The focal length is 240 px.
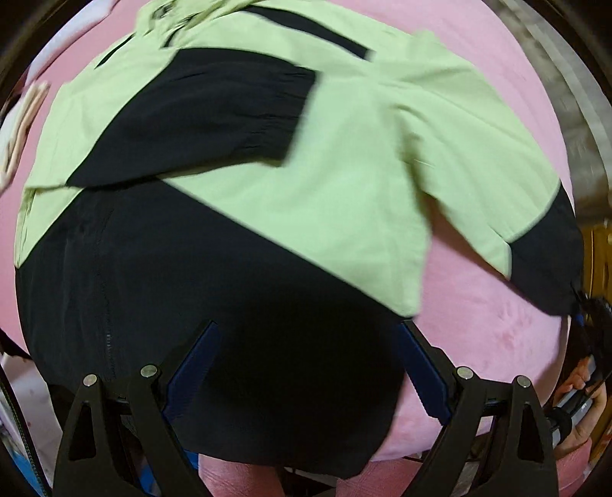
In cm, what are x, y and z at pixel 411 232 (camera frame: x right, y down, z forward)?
(8.3, -2.1, 16.9)

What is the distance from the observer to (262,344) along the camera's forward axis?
0.16m

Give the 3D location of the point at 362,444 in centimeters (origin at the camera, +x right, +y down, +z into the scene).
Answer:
(4.9, 15.8, 15.0)

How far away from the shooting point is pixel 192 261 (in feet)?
0.55

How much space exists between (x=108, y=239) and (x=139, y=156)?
3.33 inches

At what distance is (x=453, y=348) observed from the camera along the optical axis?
162mm

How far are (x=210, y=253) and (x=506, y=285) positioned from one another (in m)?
0.27

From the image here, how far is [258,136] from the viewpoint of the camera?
16.8cm

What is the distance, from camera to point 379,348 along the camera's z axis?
160 millimetres

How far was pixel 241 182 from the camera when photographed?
0.17 meters

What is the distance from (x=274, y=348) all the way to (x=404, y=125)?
0.689ft

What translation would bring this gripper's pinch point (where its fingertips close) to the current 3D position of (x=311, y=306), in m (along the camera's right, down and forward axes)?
(0.005, -0.001, 0.033)

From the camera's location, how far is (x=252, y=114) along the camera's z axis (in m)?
0.17

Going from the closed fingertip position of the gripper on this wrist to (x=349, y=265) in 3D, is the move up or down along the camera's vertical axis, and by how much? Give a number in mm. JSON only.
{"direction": "up", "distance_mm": 30}

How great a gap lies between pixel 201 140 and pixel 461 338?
27.8 centimetres

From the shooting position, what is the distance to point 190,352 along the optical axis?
3.22 inches

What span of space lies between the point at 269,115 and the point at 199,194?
87mm

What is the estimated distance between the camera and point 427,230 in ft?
0.56

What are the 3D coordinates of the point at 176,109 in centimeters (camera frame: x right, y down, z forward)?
(-12.0, -14.0, 16.4)

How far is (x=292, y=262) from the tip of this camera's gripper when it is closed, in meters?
0.05

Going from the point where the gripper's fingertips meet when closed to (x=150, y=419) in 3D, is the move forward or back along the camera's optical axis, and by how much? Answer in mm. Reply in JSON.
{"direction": "back", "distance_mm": 87}

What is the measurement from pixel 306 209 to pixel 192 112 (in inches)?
5.52
